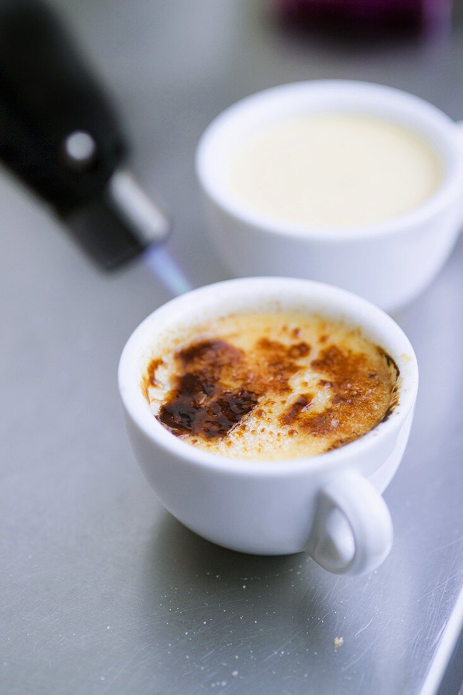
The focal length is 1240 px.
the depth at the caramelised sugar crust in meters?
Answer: Depth: 0.401 meters.
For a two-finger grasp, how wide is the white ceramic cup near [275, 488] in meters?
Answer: 0.100 meters or so.
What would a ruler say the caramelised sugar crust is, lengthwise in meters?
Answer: 0.082 meters or so.
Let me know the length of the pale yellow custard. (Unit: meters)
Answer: Maybe 0.087 meters.
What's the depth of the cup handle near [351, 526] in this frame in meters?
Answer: The camera is 0.349 meters from the cup handle near [351, 526].
